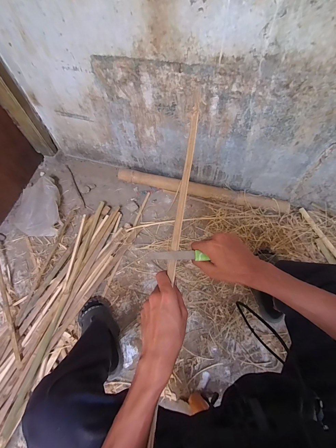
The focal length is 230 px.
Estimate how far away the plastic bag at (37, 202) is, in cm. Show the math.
Edge pixels: (43, 174), (43, 236)
Actual size ≈ 30.7 cm
Size in the image = 236 - 174 = 62 px
Distance = focal length * actual size / size in the image = 230 * 30.7 / 62 = 113.9 cm
